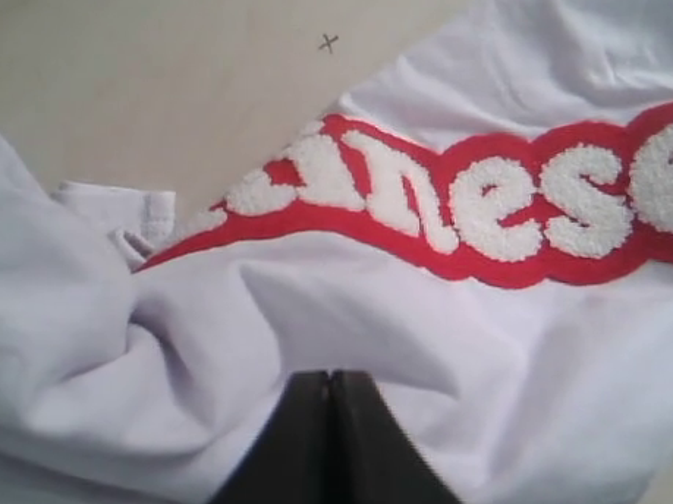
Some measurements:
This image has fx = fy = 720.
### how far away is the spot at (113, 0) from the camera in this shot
311 mm.

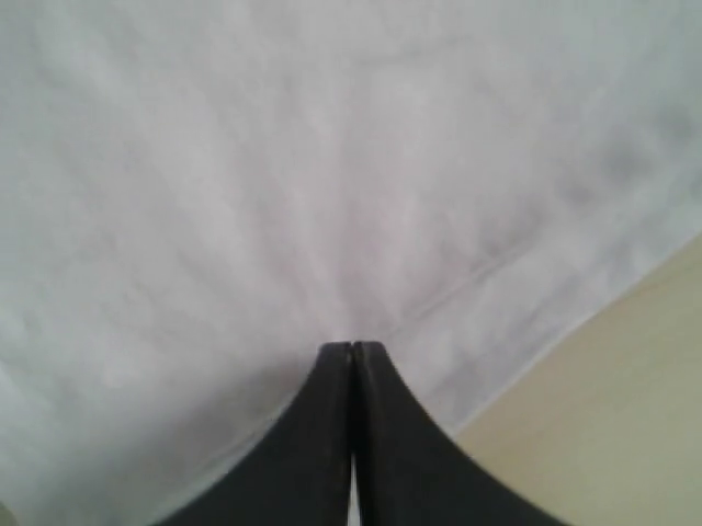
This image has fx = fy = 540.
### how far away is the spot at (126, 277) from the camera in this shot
131 mm.

